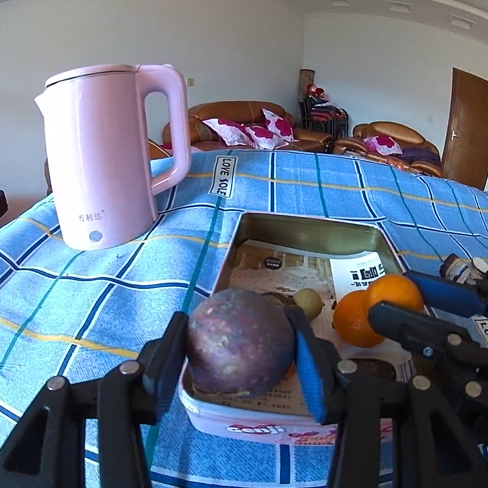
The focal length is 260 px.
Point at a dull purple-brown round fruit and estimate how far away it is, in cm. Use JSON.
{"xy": [240, 337], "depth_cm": 8.8}
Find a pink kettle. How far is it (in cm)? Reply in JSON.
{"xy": [104, 185], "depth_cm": 25.4}
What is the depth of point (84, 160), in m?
0.233
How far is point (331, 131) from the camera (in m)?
3.384
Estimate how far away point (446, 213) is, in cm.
36.4
